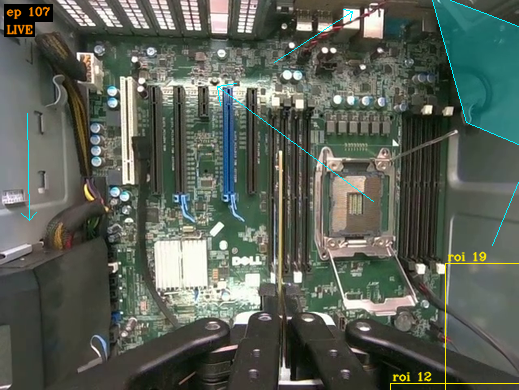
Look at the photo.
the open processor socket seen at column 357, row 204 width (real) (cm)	7.7
